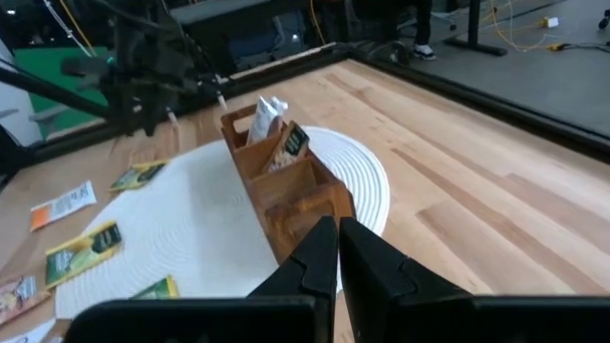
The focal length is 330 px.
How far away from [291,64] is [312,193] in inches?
23.33

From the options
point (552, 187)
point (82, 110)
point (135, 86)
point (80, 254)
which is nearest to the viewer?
point (552, 187)

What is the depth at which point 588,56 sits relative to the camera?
8.250 feet

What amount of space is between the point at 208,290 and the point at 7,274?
26.9 cm

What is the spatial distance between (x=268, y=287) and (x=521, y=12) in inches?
191.29

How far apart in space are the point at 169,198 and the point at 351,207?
26.2 centimetres

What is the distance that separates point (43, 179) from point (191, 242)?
0.42 metres

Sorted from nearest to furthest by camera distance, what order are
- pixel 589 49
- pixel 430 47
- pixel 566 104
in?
1. pixel 566 104
2. pixel 589 49
3. pixel 430 47

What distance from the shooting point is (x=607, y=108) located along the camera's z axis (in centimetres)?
190.4

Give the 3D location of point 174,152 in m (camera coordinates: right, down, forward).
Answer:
(-0.219, -0.031, 0.547)

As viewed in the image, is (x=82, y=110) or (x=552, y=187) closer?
(x=552, y=187)

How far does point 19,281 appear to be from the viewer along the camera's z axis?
1.130ft

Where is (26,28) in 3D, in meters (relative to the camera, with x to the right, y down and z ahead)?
(-2.605, -1.337, 3.067)

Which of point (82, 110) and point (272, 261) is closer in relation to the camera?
point (272, 261)

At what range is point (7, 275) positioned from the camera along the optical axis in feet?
1.21

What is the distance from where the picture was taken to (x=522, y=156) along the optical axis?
0.34 m

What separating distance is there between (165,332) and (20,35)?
4.23 m

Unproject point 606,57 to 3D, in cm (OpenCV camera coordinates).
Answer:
(230.9, -87.3, 242.7)

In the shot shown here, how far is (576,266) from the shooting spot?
0.23 m

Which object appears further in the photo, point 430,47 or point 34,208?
point 430,47

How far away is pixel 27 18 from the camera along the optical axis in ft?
9.97

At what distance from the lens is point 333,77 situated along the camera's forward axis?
26.93 inches

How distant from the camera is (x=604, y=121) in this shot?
1805 mm
